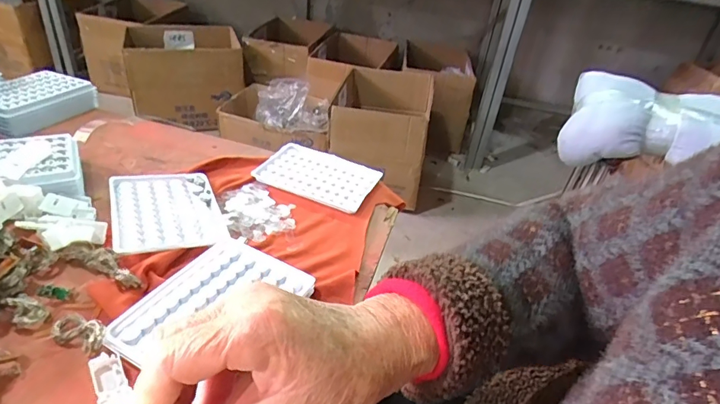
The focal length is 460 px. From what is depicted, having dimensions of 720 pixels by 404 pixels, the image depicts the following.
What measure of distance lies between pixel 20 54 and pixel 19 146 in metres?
1.707

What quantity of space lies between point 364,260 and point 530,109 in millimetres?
1923

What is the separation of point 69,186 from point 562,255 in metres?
0.434

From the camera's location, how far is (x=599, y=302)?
0.279m

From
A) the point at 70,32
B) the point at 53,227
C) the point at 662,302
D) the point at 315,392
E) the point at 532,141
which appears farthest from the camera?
the point at 532,141

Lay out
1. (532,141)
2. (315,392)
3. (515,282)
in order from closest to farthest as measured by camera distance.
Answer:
(315,392) < (515,282) < (532,141)

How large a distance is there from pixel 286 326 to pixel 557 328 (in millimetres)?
183

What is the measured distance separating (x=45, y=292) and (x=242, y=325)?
23.2cm

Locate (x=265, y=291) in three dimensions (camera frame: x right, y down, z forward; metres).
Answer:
(-0.046, 0.043, 0.221)

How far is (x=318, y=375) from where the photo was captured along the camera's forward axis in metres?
0.206

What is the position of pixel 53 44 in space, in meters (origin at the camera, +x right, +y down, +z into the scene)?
(-1.163, -0.600, 1.733)

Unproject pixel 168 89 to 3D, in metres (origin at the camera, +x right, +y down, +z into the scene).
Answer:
(-0.652, -0.384, 1.552)

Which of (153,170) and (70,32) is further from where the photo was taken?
(70,32)

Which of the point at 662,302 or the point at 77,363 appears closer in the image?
the point at 662,302

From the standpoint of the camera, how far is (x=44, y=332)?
325mm

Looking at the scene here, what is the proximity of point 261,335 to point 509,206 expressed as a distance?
148.1 centimetres

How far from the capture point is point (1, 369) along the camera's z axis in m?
0.290

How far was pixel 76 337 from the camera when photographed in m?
0.317

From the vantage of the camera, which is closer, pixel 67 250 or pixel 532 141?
pixel 67 250

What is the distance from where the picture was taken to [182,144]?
1.873 feet

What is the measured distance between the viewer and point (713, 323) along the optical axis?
0.534 ft

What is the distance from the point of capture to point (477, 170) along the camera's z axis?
1.767m

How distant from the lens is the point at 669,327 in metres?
0.173
